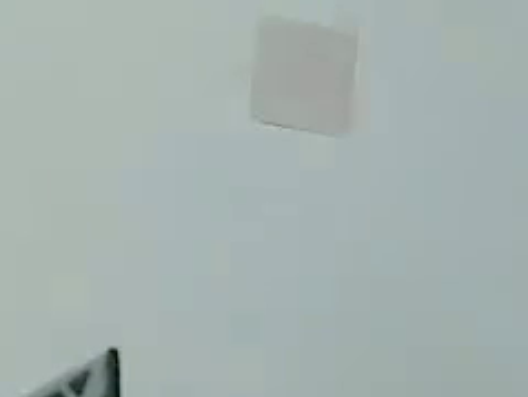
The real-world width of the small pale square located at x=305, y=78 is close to 0.06 meters.
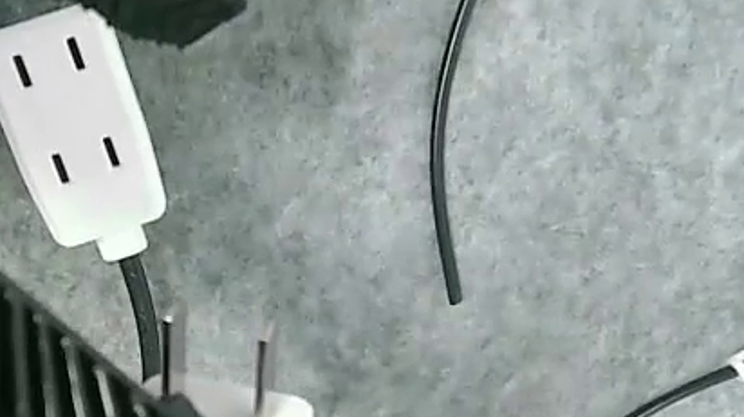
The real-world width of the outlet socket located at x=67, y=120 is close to 0.03 meters.
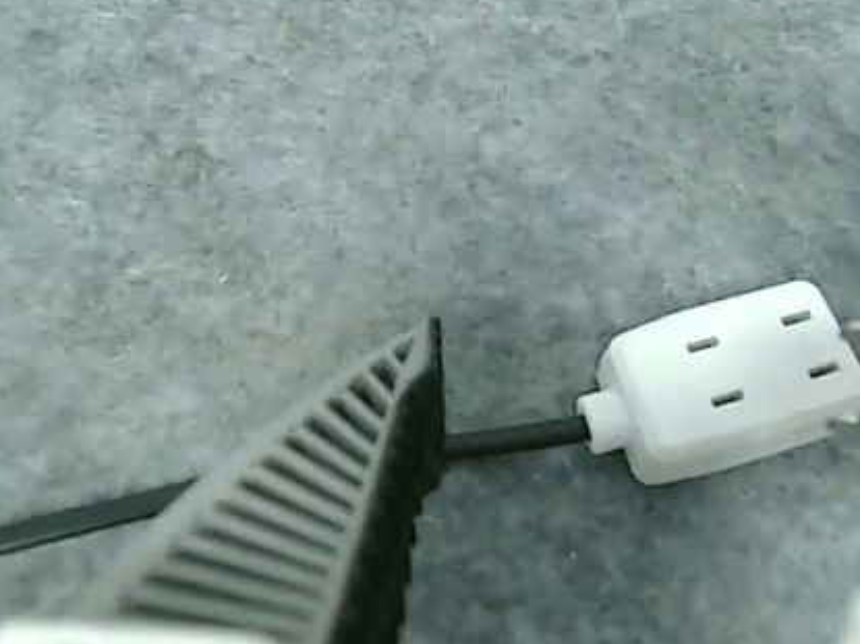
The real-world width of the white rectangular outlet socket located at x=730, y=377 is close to 0.03 meters.
